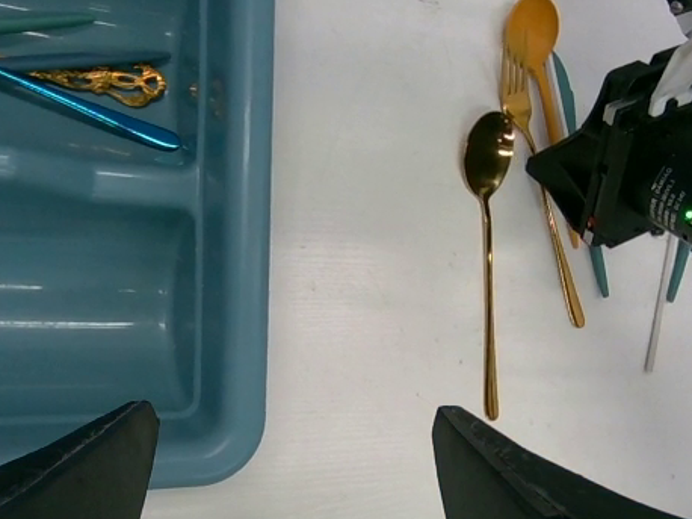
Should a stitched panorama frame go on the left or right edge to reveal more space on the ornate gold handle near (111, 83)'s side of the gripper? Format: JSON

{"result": "left"}

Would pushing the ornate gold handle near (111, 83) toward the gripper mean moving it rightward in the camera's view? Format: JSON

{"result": "yes"}

